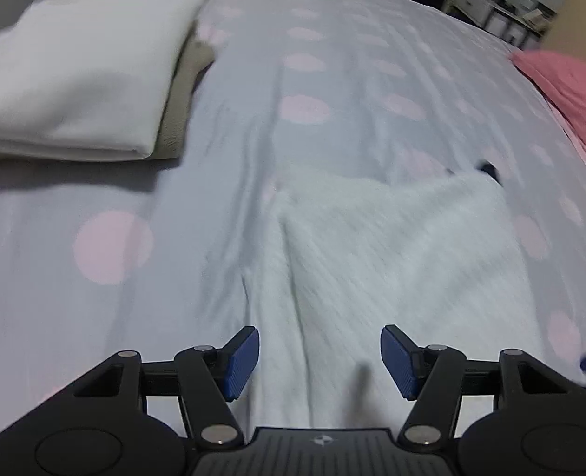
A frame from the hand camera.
Give me the depth of pixel (230, 104). Report lengths in centimeters. No need to be exact. -> It's roughly 40 cm from the lens.
Give me the depth of pixel (542, 277). Report lengths in centimeters. No need to be exact. -> It's roughly 36 cm from the lens.
Give me the depth of pixel (94, 236). Report lengths in centimeters. No need to be exact. -> It's roughly 26 cm from the lens.
Give me the depth of pixel (513, 301). Report lengths in centimeters. No need to be exact. -> It's roughly 23 cm from the lens.
